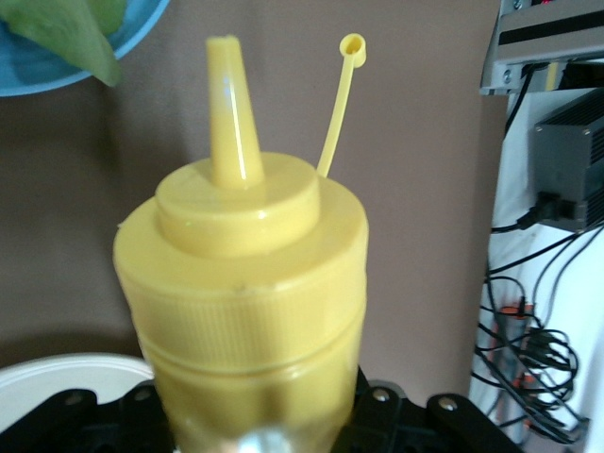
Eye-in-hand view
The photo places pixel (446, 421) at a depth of 3.9 in.
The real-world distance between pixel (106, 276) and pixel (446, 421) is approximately 8.2 in.
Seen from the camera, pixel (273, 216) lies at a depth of 2.7 in.
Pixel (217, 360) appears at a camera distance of 2.7 in.
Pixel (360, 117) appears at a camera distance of 11.2 in.
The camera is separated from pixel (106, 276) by 8.9 in.
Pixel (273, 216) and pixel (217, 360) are 1.2 in apart.
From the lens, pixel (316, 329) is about 2.8 in away.
